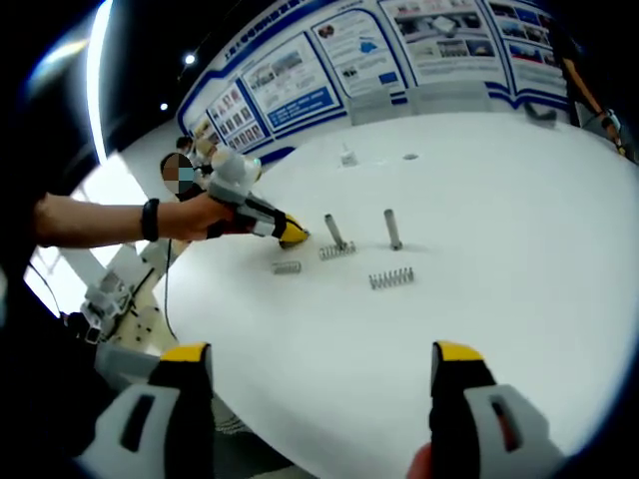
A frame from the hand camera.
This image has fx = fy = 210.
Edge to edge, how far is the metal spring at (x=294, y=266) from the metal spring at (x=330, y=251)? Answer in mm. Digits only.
31
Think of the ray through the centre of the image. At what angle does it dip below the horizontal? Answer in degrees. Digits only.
34
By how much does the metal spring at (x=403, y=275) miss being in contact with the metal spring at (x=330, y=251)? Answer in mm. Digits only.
61
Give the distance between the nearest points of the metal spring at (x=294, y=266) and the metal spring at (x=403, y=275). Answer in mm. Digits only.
115
